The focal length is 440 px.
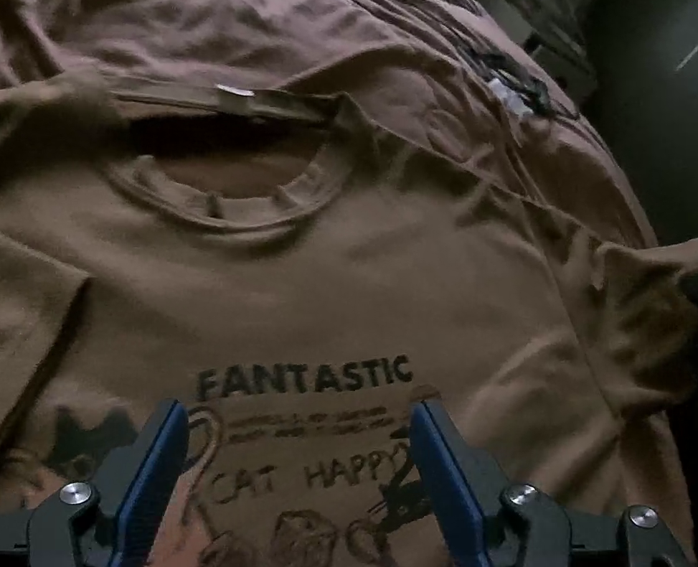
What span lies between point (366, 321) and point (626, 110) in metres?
1.554

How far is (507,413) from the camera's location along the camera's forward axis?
0.246 meters

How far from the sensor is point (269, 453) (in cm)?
17.7

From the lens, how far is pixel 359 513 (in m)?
0.179

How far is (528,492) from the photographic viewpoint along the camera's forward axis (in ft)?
0.252

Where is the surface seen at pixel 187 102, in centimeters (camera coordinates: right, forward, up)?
(-9.8, 24.7, 11.4)

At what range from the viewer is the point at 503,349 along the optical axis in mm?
276

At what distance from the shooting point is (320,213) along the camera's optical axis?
26.5 centimetres

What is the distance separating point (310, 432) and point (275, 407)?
0.020 meters

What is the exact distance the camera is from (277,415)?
189 millimetres

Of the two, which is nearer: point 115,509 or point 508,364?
point 115,509

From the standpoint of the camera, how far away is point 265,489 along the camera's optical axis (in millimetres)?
168

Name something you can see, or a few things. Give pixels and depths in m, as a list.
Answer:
- wrinkled brown bed cover (41, 7): 0.209 m
- tan T-shirt (292, 281): 0.231 m

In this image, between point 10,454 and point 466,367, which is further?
point 466,367

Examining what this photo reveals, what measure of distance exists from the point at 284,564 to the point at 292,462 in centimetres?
4.6

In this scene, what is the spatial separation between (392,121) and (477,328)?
17.3cm

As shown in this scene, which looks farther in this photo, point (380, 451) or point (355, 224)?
point (355, 224)

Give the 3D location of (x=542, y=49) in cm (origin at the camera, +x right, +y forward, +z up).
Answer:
(60.0, 110.4, 69.1)
